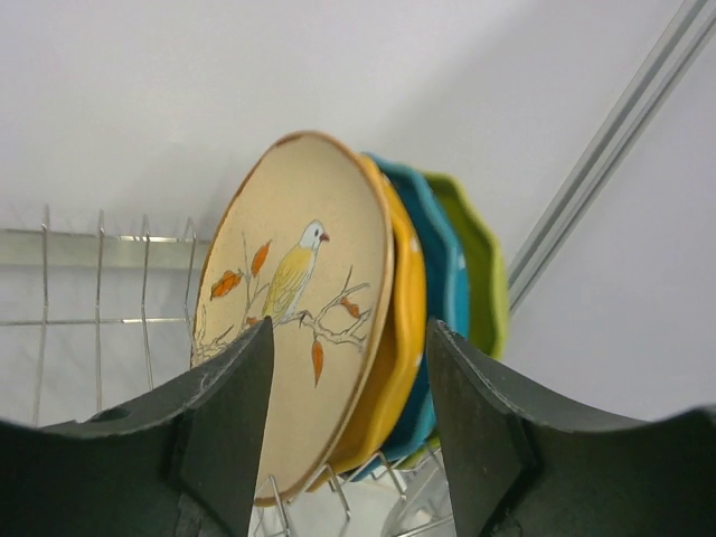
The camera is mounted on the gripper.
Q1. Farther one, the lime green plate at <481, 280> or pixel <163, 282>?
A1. Pixel <163, 282>.

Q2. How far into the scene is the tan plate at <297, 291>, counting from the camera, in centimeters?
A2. It's roughly 23 centimeters from the lens.

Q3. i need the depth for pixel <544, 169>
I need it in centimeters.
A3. It's about 48 centimeters away.

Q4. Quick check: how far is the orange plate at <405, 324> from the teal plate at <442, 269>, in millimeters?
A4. Around 40 millimeters.

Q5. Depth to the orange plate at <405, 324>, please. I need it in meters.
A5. I'd estimate 0.18 meters.

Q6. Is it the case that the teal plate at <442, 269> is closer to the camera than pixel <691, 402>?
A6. yes

